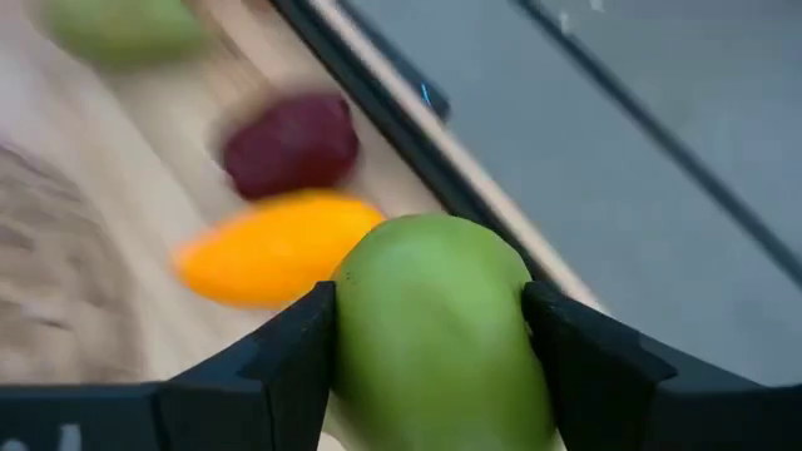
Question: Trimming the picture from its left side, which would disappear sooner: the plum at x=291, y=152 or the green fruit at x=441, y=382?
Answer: the plum

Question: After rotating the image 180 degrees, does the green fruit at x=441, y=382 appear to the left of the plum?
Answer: yes

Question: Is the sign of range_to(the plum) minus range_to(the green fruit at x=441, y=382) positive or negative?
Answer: positive

